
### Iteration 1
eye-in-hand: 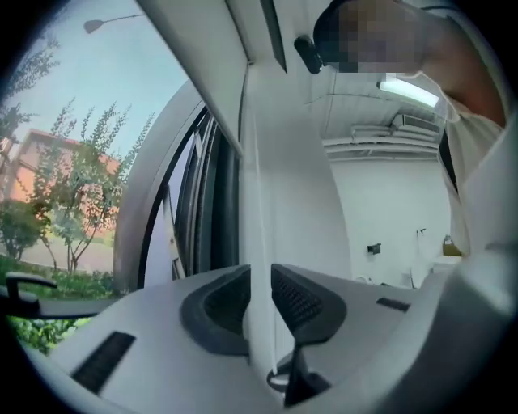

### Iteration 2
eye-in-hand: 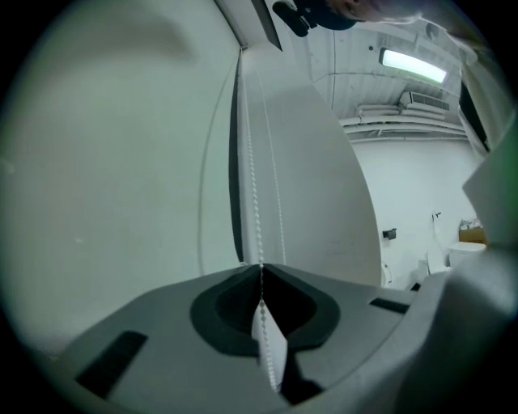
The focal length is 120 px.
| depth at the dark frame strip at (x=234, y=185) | 22.7 cm. |
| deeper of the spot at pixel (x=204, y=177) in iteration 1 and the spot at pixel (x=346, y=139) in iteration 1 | The spot at pixel (x=346, y=139) in iteration 1. |
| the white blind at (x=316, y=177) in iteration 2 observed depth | 19.1 cm. |
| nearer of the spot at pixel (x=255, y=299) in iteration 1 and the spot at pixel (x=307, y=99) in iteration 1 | The spot at pixel (x=255, y=299) in iteration 1. |
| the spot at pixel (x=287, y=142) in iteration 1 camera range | 30.5 cm. |
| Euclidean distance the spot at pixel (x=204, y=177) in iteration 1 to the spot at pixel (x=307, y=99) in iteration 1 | 170.5 cm. |
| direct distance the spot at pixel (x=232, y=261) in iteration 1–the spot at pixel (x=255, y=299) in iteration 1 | 9.9 cm. |
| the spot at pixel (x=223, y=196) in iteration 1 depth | 26.0 cm. |
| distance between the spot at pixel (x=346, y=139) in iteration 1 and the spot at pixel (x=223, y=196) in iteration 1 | 197.9 cm. |
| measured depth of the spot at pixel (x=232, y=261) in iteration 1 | 22.2 cm. |
